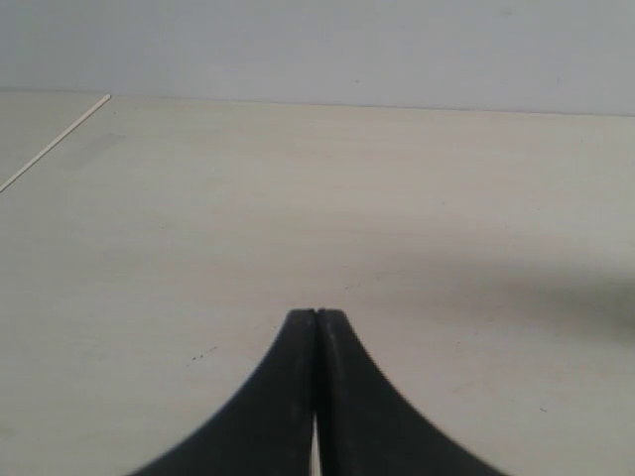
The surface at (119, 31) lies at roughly 63 cm from the camera.
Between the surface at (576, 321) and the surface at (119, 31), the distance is 60 cm.
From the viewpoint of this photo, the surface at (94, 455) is 27 cm away.
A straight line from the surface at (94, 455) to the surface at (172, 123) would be 43 cm long.
